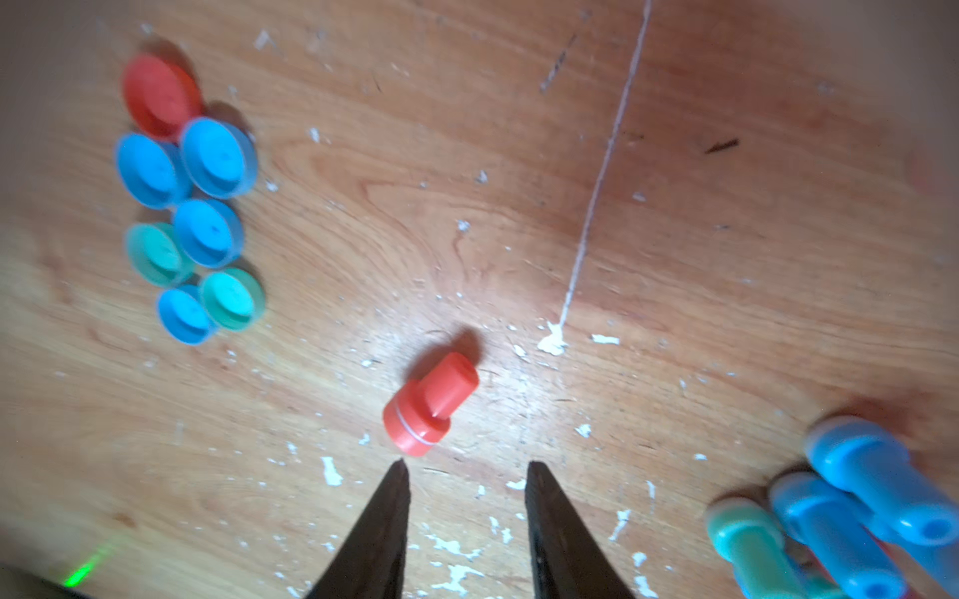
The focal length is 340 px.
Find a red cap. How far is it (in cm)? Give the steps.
Pixel: (161, 92)
Opposite edges: (133, 119), (184, 69)
Size in pixels = √((184 - 133)² + (119 - 69)²) = 71 px
Real size ≈ 2.8 cm
Distance from the camera = focal length · real size / size in pixels = 340 · 2.8 / 71 = 13.4 cm
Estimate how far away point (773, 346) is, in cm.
12.6
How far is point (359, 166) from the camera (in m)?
0.127
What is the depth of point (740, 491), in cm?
14.9
